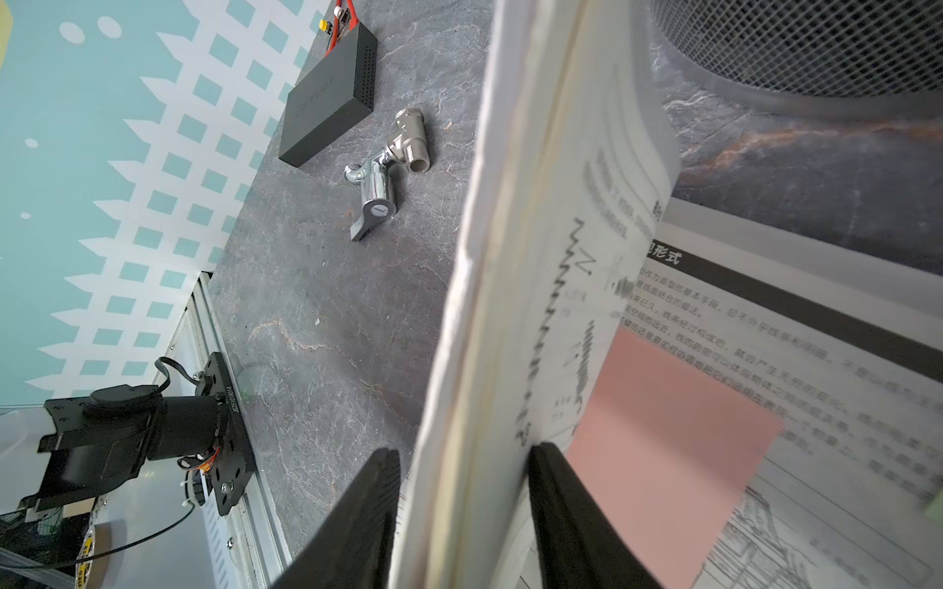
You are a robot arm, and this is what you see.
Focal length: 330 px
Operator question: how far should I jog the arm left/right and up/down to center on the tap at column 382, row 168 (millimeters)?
It needs 77 mm left and 44 mm up.
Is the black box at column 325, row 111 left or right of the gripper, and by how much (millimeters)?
From here, 161 mm left.
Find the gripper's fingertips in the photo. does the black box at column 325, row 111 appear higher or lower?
The black box at column 325, row 111 is higher in the photo.
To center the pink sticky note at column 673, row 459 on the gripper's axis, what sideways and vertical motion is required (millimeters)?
The gripper should go 93 mm right and 42 mm down.
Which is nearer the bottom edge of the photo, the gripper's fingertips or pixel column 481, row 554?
Pixel column 481, row 554 is nearer the bottom of the photo than the gripper's fingertips.
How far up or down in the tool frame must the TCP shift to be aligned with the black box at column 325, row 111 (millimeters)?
The TCP, moving up or down in the end effector's frame to center on the black box at column 325, row 111, needs to go 86 mm up.
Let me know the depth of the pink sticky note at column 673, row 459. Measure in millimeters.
147 mm or so.
